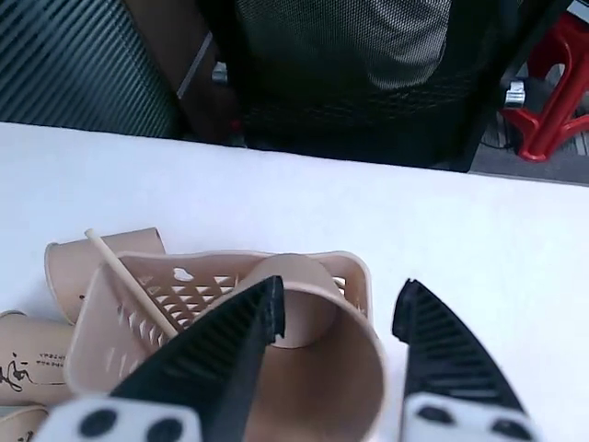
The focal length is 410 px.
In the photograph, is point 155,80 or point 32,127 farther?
point 155,80

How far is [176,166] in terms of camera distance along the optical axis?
18.31 inches

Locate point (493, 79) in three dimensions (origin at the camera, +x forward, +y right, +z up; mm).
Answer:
(573, 261, 195)

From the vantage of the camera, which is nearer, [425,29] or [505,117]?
[425,29]

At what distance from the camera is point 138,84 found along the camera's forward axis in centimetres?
117.6

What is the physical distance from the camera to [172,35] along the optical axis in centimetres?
116.0

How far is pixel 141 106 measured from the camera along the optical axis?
1.193 meters

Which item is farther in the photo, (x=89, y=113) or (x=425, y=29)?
(x=89, y=113)

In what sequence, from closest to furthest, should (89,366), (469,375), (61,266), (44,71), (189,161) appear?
(469,375) → (89,366) → (61,266) → (189,161) → (44,71)

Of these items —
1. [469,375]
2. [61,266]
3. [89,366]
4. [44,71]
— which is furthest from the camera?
[44,71]

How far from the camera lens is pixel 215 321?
10.9 cm

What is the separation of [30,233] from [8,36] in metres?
0.596

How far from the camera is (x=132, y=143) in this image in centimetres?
48.8

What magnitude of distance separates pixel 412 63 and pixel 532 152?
2.574ft

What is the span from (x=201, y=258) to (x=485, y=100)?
531 mm

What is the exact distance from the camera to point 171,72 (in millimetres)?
1187

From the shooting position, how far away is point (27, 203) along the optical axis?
455 millimetres

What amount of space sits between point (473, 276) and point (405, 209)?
0.090m

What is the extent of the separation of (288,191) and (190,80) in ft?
3.132

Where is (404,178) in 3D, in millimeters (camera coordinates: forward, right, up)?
(434, 105, 45)

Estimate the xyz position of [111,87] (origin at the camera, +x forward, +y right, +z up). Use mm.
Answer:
(1082, -499, 346)

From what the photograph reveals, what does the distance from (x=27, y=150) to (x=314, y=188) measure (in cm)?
35.0

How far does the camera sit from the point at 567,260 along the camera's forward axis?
37.7 cm
